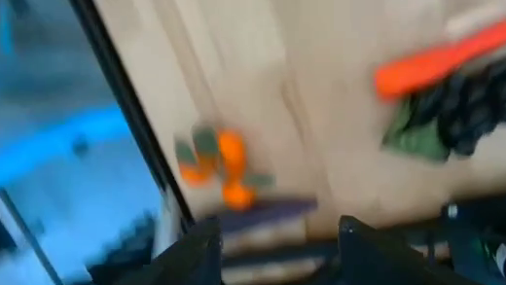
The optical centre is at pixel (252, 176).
how far away is the carrot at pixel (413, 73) from the gripper's fingertips in x, y and z? use millimeters and camera axes x forward, y left, z up, measuring from the fingertips. [162, -129, 106]
Could you work out the 3D offset from the gripper's fingertips to the leaf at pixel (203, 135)? Three numbers please, in millimeters, along the camera axes: x forward, y left, z up. [247, 65, 62]
